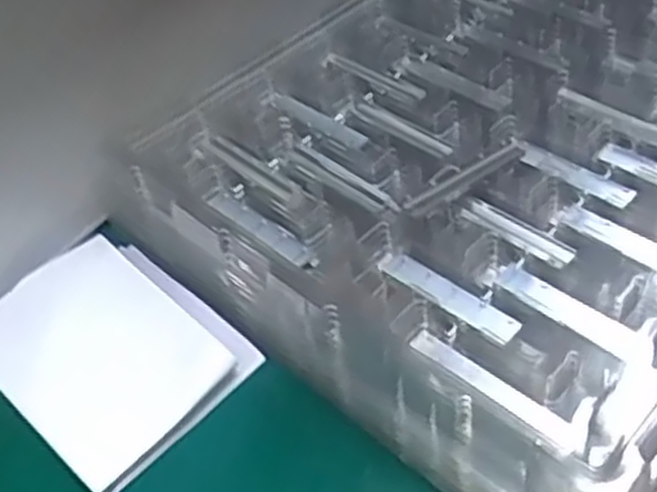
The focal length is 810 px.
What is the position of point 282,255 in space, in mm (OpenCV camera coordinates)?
(-24, 5, 445)

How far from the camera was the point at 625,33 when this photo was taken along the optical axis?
0.539 m

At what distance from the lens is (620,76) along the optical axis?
0.520 meters

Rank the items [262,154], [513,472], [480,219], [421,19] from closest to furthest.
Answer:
[513,472] → [480,219] → [262,154] → [421,19]

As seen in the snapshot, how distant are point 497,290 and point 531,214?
0.200ft

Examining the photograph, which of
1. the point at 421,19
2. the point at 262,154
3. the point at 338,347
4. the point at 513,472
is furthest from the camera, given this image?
the point at 421,19

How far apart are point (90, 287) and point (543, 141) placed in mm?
285

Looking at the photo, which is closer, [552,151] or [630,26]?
[552,151]

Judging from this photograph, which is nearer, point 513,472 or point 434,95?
point 513,472

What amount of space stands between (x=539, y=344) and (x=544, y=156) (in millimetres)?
126

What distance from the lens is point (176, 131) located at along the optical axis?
0.542 meters

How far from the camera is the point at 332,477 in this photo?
16.58 inches

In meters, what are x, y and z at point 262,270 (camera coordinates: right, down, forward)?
(-0.035, 0.013, 0.439)

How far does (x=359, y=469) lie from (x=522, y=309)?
11.6 centimetres

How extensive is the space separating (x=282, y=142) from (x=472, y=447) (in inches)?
9.66

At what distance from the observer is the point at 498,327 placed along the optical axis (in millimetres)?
400

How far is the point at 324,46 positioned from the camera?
1.902 feet

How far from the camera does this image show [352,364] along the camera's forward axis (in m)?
0.403

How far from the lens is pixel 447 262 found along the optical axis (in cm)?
43.0

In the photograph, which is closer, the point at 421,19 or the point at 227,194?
the point at 227,194

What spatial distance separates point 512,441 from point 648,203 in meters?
0.173

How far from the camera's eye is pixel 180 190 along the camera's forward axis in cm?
49.3

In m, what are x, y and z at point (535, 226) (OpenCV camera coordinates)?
(0.115, -0.011, 0.441)
